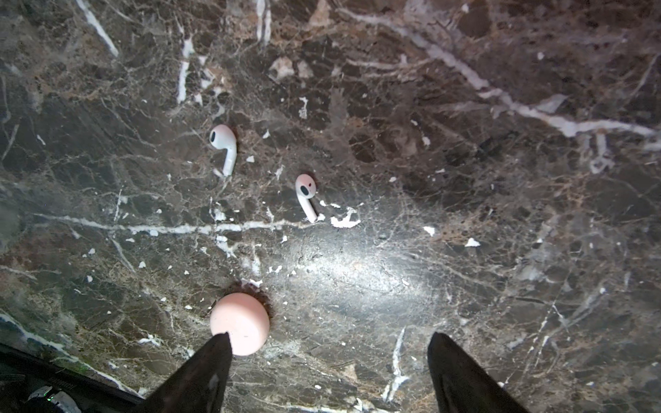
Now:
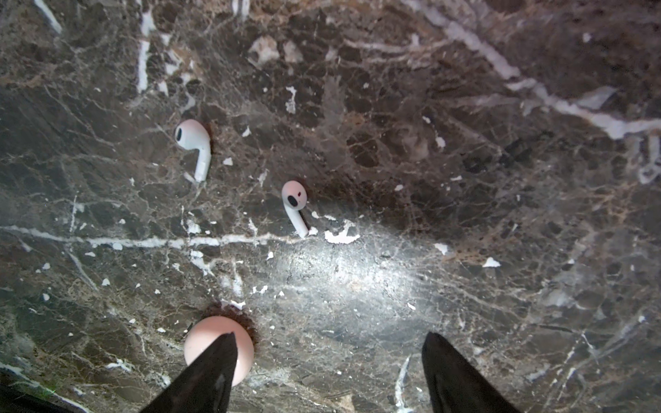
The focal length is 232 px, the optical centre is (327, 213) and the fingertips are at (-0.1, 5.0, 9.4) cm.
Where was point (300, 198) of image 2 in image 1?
[310, 188]
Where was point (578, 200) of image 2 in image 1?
[542, 188]
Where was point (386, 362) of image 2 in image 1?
[384, 333]
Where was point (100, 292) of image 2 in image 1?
[136, 273]
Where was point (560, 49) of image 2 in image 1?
[520, 65]
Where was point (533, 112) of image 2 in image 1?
[501, 115]
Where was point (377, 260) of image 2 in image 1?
[375, 242]
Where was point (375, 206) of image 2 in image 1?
[373, 195]
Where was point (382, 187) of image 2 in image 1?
[378, 179]
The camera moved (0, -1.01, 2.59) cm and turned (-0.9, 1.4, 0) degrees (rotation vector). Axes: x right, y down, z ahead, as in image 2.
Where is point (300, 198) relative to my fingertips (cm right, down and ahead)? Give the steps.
Match in image 1: (310, 188)
Lens distortion: small, but non-square pixels can throw off triangulation
Depth ≈ 12.5 cm
Right of the camera = (x - centre x) · depth / focal length = (300 - 327) · 12.5 / 232 = -1.5 cm
Down from the camera = (y - centre y) · depth / focal length = (198 - 213) · 12.5 / 232 = -0.8 cm
Offset = (right, down, depth) - fingertips = (-1.5, -0.8, 12.5) - (-0.1, 5.0, 9.4) = (-1.4, -5.8, 3.1) cm
Between the fingers? no
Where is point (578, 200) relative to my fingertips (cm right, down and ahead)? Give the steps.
Match in image 1: (542, 188)
Lens distortion: small
Corrected for the turn = (542, 188) rotated by (0.9, -1.4, 0) degrees = (532, 185)
Disparity in x = 532 - 578 = -46 px
Pixels from centre = 532 - 327 = 205 px
Depth = (focal length · move right - pixels from centre · move ahead) / disparity = (232 · 0 - 205 · 2.59) / (-46) = (0 - 530.95) / (-46) = -530.95 / (-46) = 11.5 cm
Right of the camera = (x - centre x) · depth / focal length = (578 - 327) · 11.5 / 232 = 12.4 cm
Down from the camera = (y - centre y) · depth / focal length = (200 - 213) · 11.5 / 232 = -0.6 cm
Offset = (right, down, depth) - fingertips = (12.4, -0.6, 11.5) - (-0.1, 5.0, 9.4) = (12.5, -5.6, 2.1) cm
Between the fingers? no
